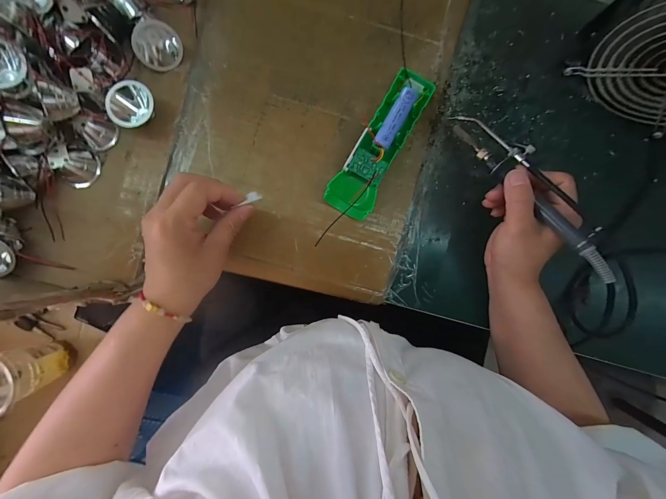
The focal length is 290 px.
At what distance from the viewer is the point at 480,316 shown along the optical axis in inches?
13.13

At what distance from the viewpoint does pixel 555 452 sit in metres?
0.194

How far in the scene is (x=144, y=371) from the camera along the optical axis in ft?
0.744

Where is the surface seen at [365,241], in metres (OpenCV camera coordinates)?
(0.036, -0.010, 0.324)

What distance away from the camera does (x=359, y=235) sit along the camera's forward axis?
1.061ft

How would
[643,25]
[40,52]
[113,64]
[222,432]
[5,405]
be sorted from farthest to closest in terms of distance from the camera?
[5,405] > [113,64] > [40,52] > [643,25] > [222,432]

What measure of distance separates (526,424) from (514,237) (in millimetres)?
152

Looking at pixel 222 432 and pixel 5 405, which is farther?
pixel 5 405

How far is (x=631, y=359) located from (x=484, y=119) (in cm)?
42.4

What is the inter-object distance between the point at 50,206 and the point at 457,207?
0.426m

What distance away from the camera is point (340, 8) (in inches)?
11.99

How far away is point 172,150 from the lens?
0.305 metres

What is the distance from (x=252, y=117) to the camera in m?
0.310

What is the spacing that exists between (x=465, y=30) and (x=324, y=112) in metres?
0.174

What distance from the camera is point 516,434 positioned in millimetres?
195

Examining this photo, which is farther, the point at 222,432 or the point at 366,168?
the point at 366,168

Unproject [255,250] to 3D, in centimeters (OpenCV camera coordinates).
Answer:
(-8.5, 0.1, 31.7)

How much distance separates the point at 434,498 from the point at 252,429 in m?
0.106

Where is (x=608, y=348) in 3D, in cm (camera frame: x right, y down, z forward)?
(42.9, 15.4, 44.9)

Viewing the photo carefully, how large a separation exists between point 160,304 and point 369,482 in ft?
0.629

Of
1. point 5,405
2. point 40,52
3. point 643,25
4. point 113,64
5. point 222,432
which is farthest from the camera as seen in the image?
point 5,405

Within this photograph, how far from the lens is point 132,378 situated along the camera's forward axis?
0.220 m

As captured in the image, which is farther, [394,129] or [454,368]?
[394,129]
